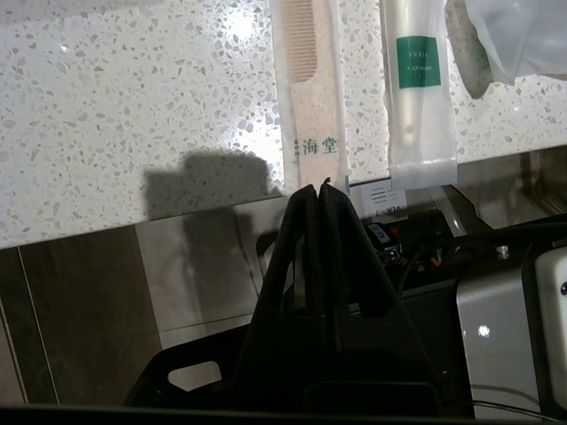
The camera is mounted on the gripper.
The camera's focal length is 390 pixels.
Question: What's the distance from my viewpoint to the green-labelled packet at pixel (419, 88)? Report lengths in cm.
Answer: 22.3

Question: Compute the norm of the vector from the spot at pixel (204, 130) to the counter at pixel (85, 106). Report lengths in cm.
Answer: 6.5

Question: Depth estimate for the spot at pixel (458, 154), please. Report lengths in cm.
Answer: 24.0

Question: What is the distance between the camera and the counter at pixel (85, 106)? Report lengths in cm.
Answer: 21.3

